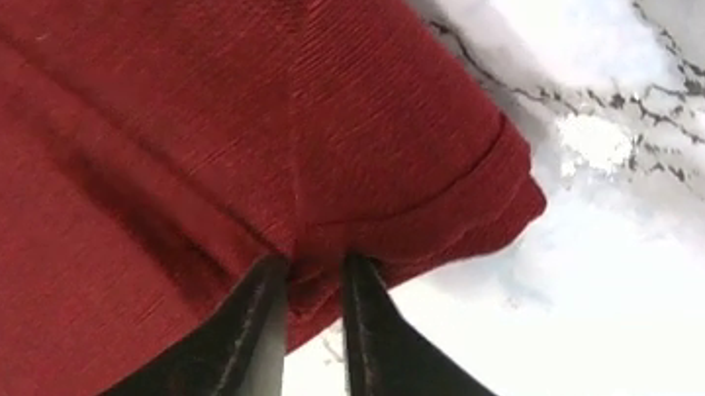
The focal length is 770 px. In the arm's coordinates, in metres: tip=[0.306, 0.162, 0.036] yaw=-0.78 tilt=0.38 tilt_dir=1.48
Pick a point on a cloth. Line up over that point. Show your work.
Cloth: pixel (61, 59)
Spot straight below the gripper: (317, 264)
Gap right in the image ≈ -0.051 m
Gap up in the image ≈ 0.036 m
Image right, in the arm's axes = (cos(yaw), sin(yaw)) = (cos(-0.78), sin(-0.78)) = (0.711, -0.703)
Image up, in the arm's axes = (-sin(yaw), cos(yaw)) = (0.703, 0.711)
Move = gap right × image right + gap up × image up = -0.051 × (0.711, -0.703) + 0.036 × (0.703, 0.711) = (-0.011, 0.061) m
Goal = tip + move = (0.306, 0.162) + (-0.011, 0.061) = (0.295, 0.223) m
Length of the move = √((-0.011)² + 0.061²) = 0.062 m
Lined up to begin with (within 0.02 m)? 0.062 ≥ 0.02, so no
